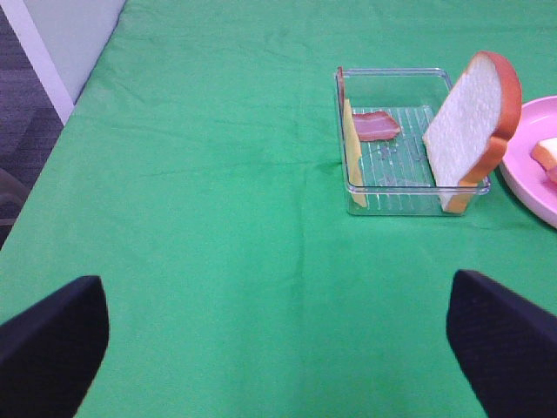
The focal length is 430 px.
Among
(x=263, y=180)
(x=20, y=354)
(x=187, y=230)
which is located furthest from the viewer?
(x=263, y=180)

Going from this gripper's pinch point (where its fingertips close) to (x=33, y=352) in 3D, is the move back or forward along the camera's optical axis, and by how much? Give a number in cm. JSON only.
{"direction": "back", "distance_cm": 3.4}

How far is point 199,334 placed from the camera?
36.5cm

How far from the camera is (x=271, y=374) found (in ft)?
1.13

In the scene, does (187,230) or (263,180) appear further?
(263,180)

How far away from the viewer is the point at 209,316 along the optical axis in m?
0.37

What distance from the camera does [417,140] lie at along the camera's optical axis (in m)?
0.51

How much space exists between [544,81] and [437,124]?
222 mm

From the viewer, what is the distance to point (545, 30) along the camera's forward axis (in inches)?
25.91

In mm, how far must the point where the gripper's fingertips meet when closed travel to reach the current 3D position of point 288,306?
268

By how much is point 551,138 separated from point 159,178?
431mm

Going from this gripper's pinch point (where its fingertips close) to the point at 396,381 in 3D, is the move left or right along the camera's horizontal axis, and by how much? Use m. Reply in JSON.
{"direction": "right", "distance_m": 0.093}

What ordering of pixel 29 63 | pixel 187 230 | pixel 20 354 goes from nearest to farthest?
1. pixel 20 354
2. pixel 187 230
3. pixel 29 63

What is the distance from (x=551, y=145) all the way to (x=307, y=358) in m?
0.34

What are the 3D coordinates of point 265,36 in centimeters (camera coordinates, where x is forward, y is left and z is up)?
(66.2, 1.7, 23.6)

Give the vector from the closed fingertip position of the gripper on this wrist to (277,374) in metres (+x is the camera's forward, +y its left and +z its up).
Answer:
(0.222, 0.000, -0.115)

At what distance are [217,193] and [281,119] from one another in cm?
13.8

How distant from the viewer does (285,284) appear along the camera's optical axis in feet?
1.29

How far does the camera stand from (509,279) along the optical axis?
39.1 cm

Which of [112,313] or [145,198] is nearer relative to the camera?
[112,313]

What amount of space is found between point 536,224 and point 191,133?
0.39 metres

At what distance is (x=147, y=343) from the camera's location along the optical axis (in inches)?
14.19

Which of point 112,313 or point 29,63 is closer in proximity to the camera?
point 112,313

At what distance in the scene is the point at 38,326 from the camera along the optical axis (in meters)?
0.09

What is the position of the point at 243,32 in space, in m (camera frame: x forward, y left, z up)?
(0.671, 0.052, 0.244)

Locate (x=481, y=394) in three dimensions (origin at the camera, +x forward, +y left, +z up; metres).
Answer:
(0.106, -0.050, -0.050)

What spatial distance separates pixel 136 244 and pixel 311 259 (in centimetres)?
17.2
